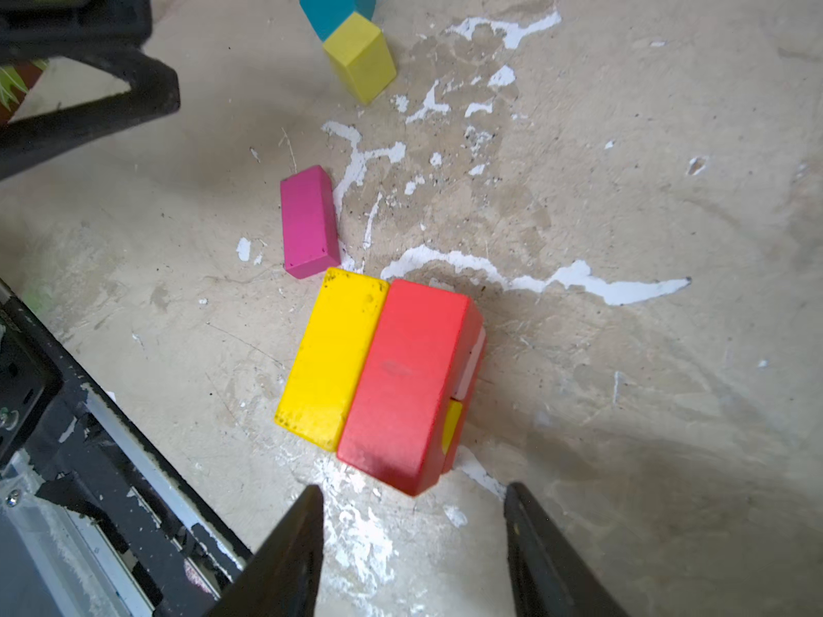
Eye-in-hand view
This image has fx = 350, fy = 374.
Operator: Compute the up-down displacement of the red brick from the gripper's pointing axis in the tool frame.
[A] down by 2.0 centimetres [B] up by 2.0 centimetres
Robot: [B] up by 2.0 centimetres
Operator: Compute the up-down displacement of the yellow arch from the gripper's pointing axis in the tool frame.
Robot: up by 2.0 centimetres
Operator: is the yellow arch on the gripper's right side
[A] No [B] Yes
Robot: [A] No
